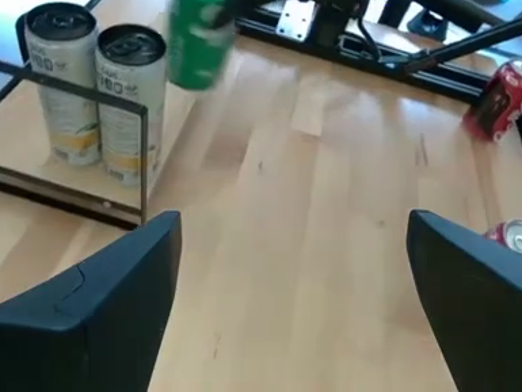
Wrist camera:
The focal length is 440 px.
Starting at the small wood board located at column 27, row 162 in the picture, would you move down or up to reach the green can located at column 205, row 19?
up
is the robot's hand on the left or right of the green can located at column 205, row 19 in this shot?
right
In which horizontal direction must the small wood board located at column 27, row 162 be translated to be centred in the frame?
right
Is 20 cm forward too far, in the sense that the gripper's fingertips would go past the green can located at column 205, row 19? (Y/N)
N
